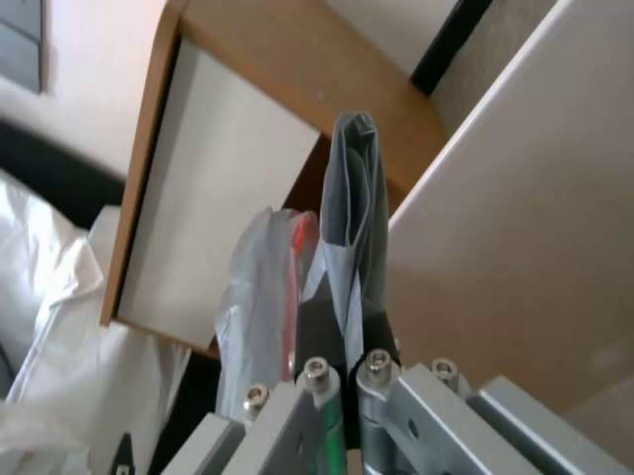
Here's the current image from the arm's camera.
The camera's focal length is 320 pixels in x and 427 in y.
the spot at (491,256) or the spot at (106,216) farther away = the spot at (106,216)
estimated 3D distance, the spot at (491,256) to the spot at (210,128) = 264 millimeters
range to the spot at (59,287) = 545 millimeters
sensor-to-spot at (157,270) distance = 424 millimeters
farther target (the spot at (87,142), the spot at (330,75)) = the spot at (87,142)
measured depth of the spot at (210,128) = 320 millimeters
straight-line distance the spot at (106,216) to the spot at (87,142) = 128 millimeters
